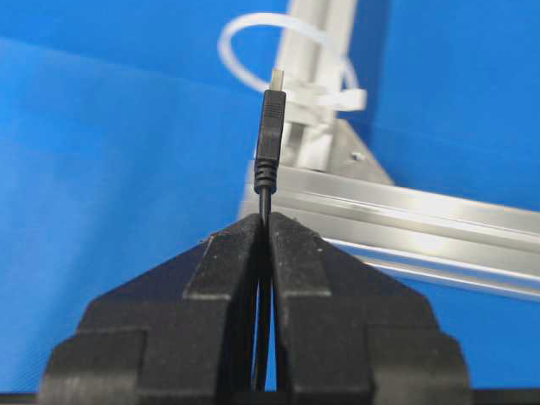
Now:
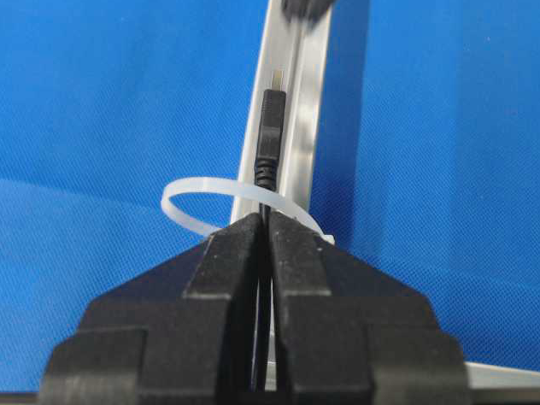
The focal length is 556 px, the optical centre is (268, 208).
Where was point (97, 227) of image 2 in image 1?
[153, 98]
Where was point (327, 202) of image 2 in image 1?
hidden
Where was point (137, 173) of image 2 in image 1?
[187, 56]
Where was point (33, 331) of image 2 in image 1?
[99, 177]
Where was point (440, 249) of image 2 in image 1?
[454, 127]
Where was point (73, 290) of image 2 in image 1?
[133, 146]
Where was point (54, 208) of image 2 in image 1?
[116, 81]
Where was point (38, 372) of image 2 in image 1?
[104, 209]
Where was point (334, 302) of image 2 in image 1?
on the gripper
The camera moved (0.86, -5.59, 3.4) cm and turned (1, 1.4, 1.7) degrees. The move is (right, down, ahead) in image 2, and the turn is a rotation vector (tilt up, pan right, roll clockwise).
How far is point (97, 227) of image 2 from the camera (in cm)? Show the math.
In image 1: (153, 98)
Lens distortion: small
Without the rotation = (153, 98) rotated by (-1, -1.4, -1.7) degrees = (136, 111)
Parallax in y = 111 - 227 = -116 px
Pixels from centre = 111 - 208 = -97 px
Depth = (focal length * move down - pixels from centre * move ahead) / parallax = (556 * (-5.59) - (-97) * 3.4) / (-116) = (-3108.04 - (-329.8)) / (-116) = -2778.24 / (-116) = 24.0 cm
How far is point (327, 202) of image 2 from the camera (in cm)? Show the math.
In image 1: hidden, so can't triangulate
Depth: about 24.9 cm
